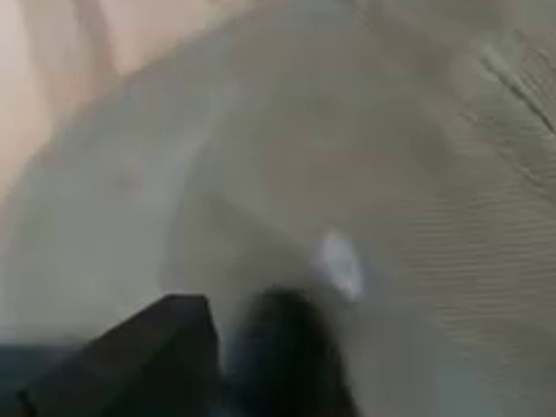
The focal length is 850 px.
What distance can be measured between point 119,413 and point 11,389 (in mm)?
162

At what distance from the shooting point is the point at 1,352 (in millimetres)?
230

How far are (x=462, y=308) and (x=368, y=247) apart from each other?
16 millimetres

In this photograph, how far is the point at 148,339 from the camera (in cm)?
9.0

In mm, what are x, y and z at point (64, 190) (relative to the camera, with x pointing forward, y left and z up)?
(232, 56, 5)

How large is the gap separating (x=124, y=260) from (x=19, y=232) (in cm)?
4.1

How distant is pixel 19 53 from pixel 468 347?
0.19 meters

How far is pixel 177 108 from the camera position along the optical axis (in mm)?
218

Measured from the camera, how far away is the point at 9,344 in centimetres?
23.3

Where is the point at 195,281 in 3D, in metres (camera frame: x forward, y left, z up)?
(0.184, 0.017, -0.015)

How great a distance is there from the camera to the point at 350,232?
122mm

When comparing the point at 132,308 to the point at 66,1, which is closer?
the point at 132,308

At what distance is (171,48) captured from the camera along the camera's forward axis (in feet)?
0.81

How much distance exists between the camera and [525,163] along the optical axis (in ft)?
0.35

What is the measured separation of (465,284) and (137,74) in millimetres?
155

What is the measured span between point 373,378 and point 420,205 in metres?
0.03

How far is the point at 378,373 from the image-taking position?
0.410 feet

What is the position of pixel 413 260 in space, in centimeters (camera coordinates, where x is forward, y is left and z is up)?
(11.7, -1.9, -0.7)

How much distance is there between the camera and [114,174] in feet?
0.73
